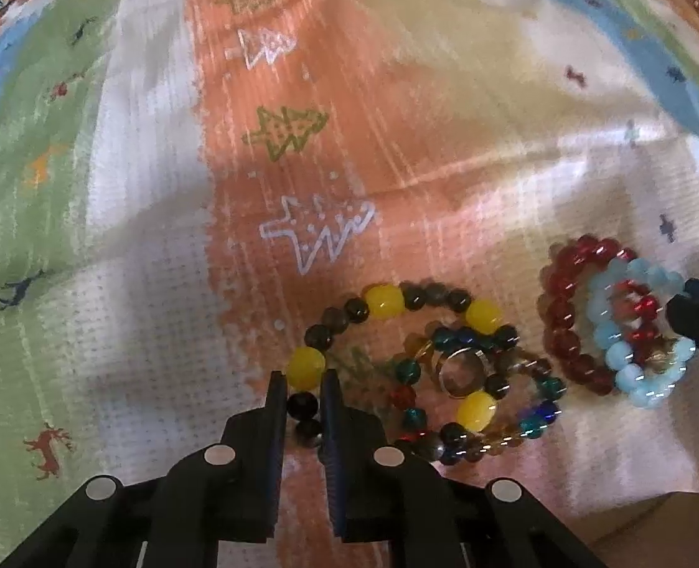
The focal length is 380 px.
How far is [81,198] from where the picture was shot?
0.501 feet

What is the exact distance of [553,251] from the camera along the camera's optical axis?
0.503 feet

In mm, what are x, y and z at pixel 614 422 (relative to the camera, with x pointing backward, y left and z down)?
(-131, -119, 59)

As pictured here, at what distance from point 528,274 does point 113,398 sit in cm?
17.4

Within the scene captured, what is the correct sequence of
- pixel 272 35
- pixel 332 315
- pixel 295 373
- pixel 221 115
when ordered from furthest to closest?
pixel 272 35
pixel 221 115
pixel 332 315
pixel 295 373

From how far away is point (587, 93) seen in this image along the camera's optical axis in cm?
18.3

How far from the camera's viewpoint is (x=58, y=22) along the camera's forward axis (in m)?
0.221

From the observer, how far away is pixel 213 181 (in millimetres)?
160

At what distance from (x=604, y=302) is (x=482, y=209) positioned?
0.224 ft

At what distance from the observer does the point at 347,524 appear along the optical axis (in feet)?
0.201

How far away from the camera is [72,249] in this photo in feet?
0.469

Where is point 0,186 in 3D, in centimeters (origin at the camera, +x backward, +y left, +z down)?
(-15.8, 21.4, -6.4)

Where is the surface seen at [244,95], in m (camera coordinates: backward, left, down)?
(-0.177, 0.052, -0.099)

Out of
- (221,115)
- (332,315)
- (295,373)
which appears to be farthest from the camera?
(221,115)

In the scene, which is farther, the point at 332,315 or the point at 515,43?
the point at 515,43

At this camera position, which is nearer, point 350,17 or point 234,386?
point 234,386

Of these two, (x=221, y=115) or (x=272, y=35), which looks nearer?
(x=221, y=115)

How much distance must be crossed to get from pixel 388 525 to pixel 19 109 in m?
0.327

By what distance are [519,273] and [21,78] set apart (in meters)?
0.384

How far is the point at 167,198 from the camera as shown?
155mm

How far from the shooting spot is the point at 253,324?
0.136m

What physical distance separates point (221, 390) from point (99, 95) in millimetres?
195

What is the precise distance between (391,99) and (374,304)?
10.5 cm
